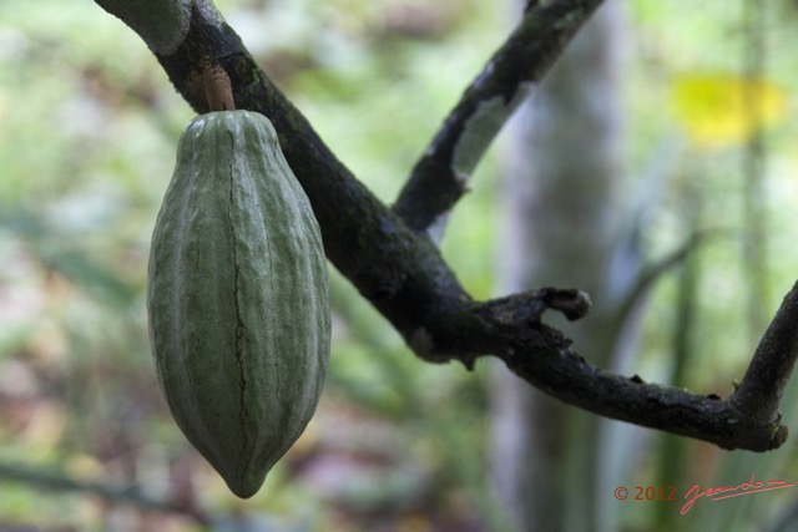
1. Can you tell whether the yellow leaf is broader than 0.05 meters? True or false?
True
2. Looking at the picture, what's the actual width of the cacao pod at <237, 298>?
0.09 meters
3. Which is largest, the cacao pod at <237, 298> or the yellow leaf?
The cacao pod
